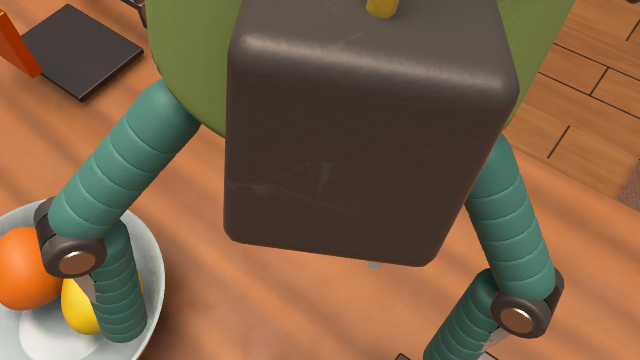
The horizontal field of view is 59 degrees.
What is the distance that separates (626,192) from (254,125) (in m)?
1.63

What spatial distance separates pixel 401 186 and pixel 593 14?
2.07m

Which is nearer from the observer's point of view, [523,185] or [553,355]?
[523,185]

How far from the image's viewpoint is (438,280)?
472 millimetres

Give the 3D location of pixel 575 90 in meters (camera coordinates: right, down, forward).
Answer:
(0.758, -0.265, 1.683)

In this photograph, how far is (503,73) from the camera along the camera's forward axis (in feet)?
0.20

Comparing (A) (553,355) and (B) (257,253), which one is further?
(B) (257,253)

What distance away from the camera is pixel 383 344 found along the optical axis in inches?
17.50

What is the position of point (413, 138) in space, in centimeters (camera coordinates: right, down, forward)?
(1.1, -0.5, 6.4)

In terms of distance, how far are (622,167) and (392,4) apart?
5.499ft

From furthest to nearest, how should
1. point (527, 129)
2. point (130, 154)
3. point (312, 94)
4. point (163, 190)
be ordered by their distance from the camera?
1. point (527, 129)
2. point (163, 190)
3. point (130, 154)
4. point (312, 94)

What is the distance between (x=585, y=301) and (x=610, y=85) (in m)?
1.44

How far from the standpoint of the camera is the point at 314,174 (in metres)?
0.07

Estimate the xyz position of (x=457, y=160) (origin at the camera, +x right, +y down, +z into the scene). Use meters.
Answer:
(0.016, -0.002, 0.066)

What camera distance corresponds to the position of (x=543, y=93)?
66.21 inches

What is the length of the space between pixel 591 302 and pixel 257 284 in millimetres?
272

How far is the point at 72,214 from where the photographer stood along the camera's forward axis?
124 mm

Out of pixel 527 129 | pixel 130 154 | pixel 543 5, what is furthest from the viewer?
pixel 527 129

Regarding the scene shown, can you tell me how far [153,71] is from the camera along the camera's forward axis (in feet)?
2.02

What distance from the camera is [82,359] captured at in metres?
0.44

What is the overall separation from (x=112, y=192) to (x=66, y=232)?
15mm

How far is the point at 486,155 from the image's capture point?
6.6cm

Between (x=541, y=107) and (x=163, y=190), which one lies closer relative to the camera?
(x=163, y=190)
